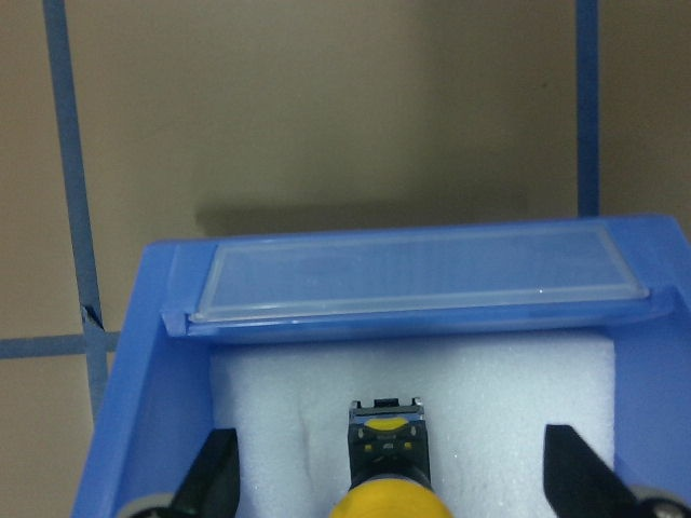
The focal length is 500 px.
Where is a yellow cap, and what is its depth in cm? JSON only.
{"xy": [384, 496], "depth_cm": 13.6}
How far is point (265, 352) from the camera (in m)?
0.211
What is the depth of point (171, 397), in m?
0.173
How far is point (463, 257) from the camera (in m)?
0.180
